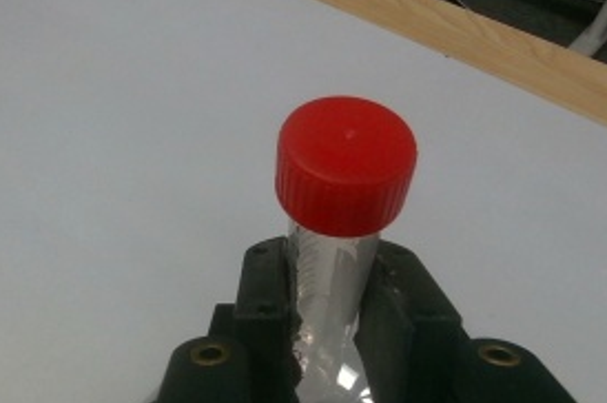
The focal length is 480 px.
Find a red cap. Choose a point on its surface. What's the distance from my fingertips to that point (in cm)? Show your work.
Where the fingertips would meet: at (316, 282), depth ≈ 11.2 cm
Red cap: at (346, 162), depth ≈ 5.5 cm
Ahead = object depth - fingertip depth = 5.5 - 11.2 = -5.7 cm
Right of the fingertips ≈ -0.1 cm
Down from the fingertips ≈ -1.7 cm
Straight-line distance = sqrt(ahead^2 + right^2 + down^2) = sqrt((-5.7)^2 + (-0.1)^2 + (-1.7)^2) = 5.9 cm
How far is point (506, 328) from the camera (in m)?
0.194
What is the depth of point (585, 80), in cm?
32.0
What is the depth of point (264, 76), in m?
0.284
